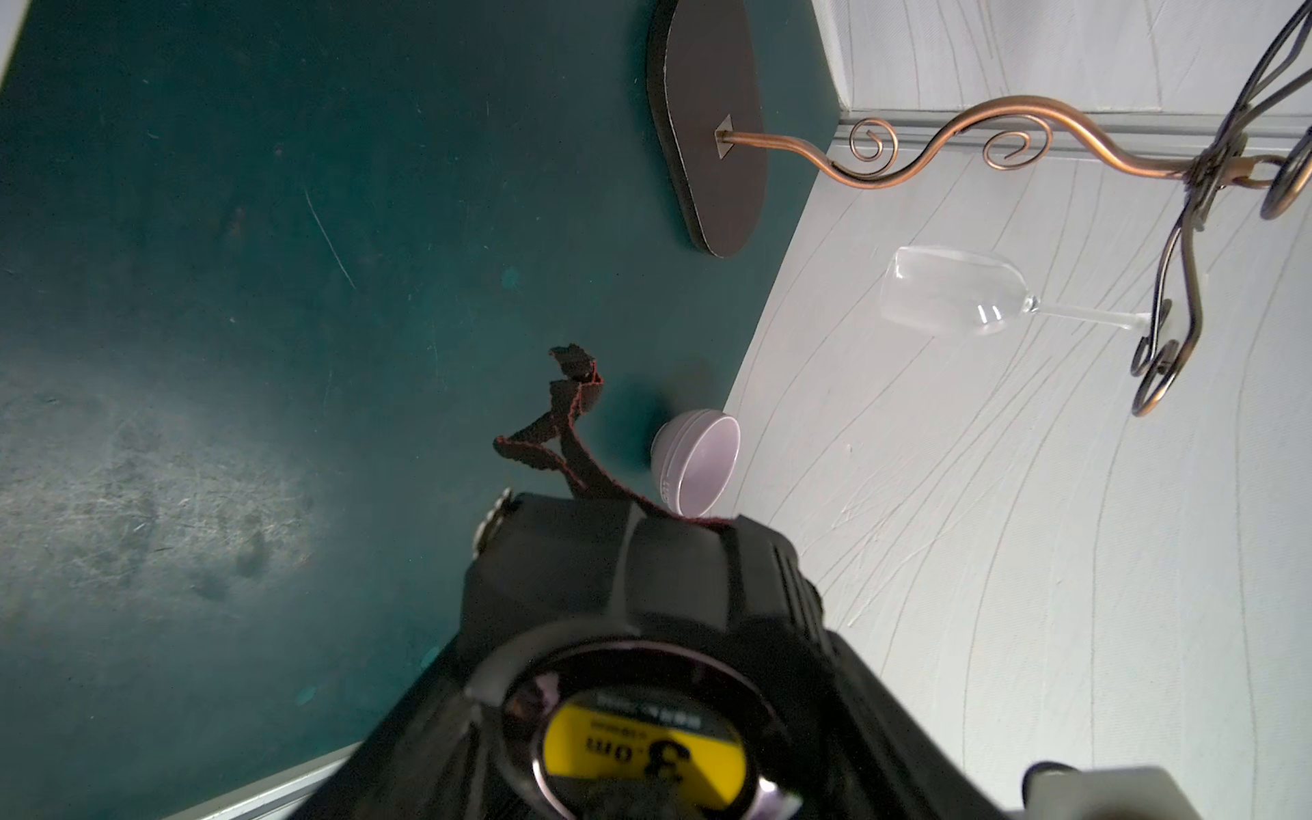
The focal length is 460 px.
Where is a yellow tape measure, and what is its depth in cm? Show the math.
Location: (676, 744)
Edge pixels: (549, 725), (747, 766)
Apparent span = √((747 - 549)² + (766 - 725)²) = 202 px
Physical span ≈ 3.1 cm
Depth = focal length × physical span / apparent span = 460 × 3.1 / 202 = 7.1 cm
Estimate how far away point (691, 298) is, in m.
0.47
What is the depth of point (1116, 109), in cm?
46.4
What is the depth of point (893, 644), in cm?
51.5
